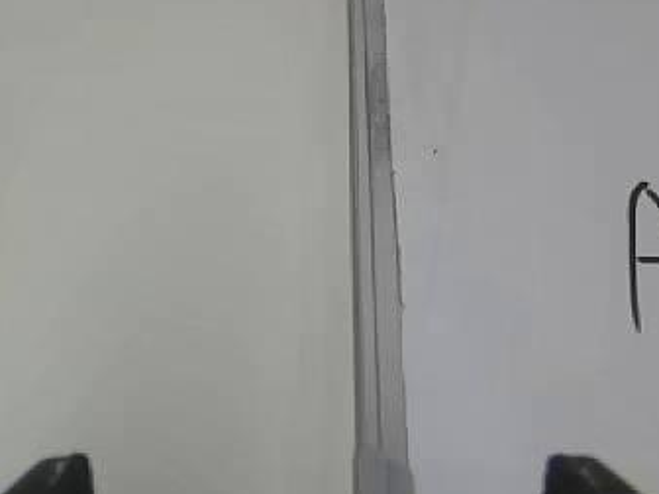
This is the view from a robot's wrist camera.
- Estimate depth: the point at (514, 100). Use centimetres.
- around 49.2 centimetres
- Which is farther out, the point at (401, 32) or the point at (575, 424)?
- the point at (401, 32)
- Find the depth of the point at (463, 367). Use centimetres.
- around 39.4 centimetres
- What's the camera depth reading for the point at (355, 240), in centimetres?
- around 43.6 centimetres
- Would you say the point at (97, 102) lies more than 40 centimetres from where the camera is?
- yes
